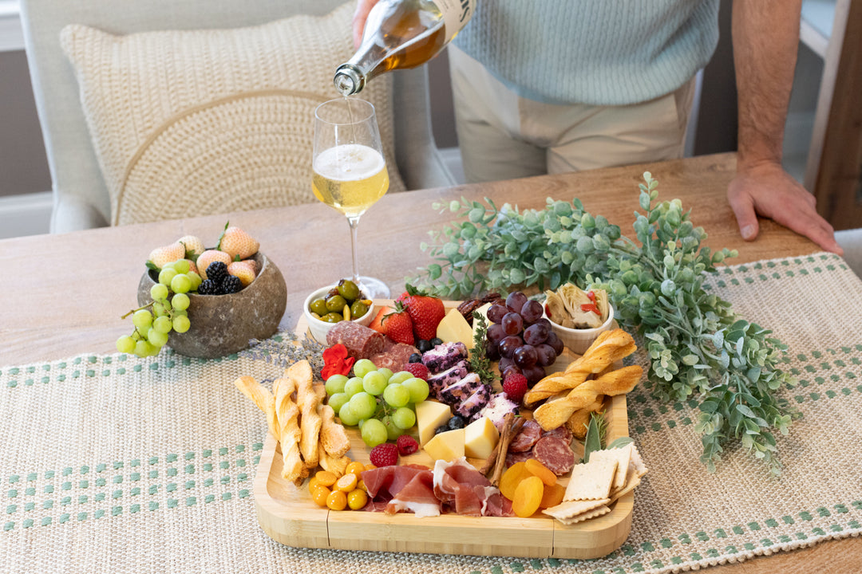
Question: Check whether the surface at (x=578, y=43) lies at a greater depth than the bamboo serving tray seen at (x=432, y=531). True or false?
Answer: true

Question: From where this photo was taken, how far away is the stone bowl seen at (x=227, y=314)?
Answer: In camera coordinates, the stone bowl seen at (x=227, y=314) has a depth of 143.3 cm.

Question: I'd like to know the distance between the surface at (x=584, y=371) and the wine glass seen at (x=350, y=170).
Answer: Measured point to point, the surface at (x=584, y=371) and the wine glass seen at (x=350, y=170) are 39.3 cm apart.

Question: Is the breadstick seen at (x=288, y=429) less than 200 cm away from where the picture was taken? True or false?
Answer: true

